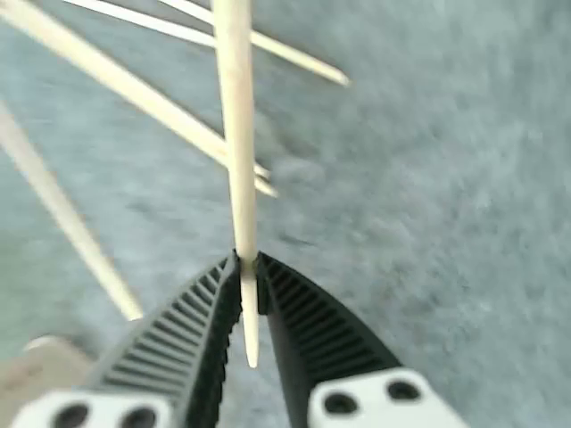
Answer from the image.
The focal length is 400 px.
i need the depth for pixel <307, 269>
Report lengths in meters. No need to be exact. 0.23
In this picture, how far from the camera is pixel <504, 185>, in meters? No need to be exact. 0.20
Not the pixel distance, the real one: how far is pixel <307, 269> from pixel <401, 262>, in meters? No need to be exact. 0.05
